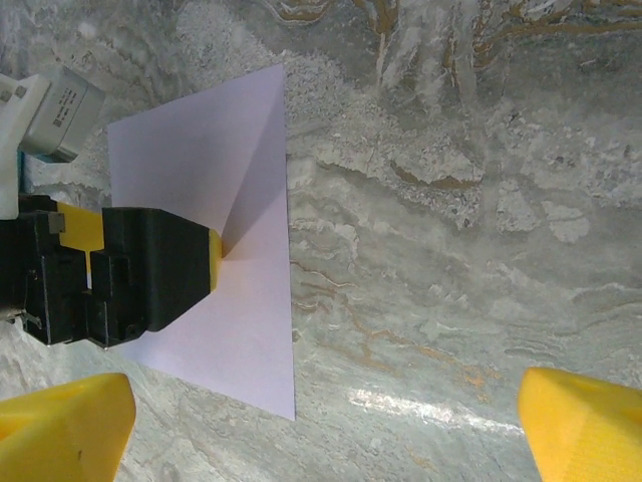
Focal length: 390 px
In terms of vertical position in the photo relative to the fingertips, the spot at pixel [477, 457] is further down.
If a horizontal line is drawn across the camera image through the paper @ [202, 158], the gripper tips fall below it.
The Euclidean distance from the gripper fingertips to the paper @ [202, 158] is 200 mm.
